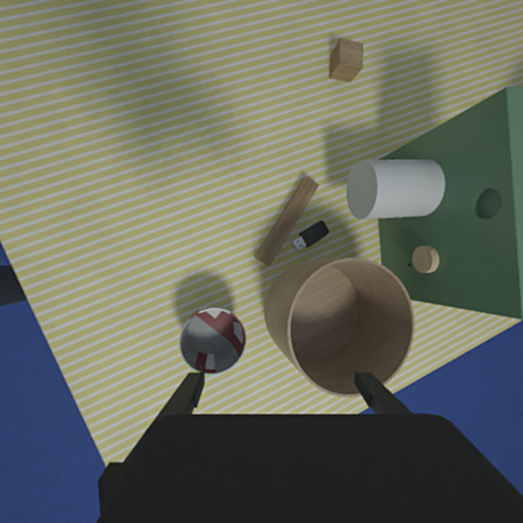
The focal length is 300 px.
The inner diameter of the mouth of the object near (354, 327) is 11.0 cm.
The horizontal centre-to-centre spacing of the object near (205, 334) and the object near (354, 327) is 11.4 cm.
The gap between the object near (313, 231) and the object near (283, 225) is 0.9 cm.
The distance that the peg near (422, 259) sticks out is 0.7 cm.
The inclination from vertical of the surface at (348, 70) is 1°.
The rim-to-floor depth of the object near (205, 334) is 4.3 cm.
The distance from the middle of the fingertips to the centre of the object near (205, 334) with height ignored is 2.9 cm.
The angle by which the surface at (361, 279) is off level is 89°.
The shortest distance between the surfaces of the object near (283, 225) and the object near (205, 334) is 6.2 cm.
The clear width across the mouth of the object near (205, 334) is 5.6 cm.
